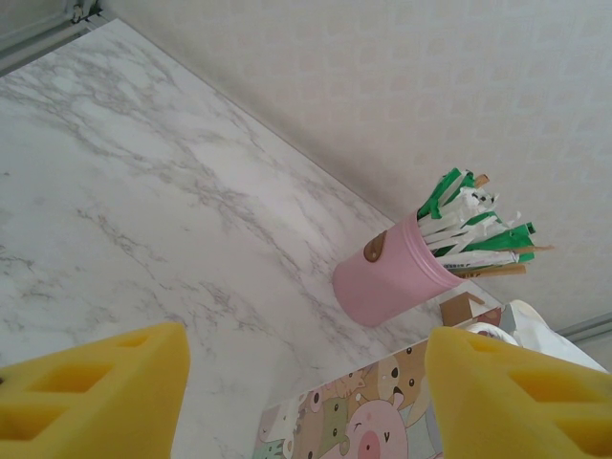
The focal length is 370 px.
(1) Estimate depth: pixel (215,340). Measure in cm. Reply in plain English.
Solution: The camera is separated from pixel (215,340) by 37.9 centimetres.
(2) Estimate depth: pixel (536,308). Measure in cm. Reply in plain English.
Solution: The camera is separated from pixel (536,308) by 87.7 centimetres.
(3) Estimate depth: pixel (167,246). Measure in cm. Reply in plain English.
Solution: The camera is separated from pixel (167,246) by 40.4 centimetres.
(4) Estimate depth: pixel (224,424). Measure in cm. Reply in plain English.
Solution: The camera is separated from pixel (224,424) by 34.1 centimetres.
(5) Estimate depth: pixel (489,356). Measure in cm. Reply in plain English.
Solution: The camera is separated from pixel (489,356) by 7.4 centimetres.
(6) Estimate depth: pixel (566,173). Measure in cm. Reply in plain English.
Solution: The camera is separated from pixel (566,173) by 62.0 centimetres.
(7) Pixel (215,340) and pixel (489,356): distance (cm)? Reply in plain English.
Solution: In the real scene, pixel (215,340) and pixel (489,356) are separated by 34.3 centimetres, point to point.
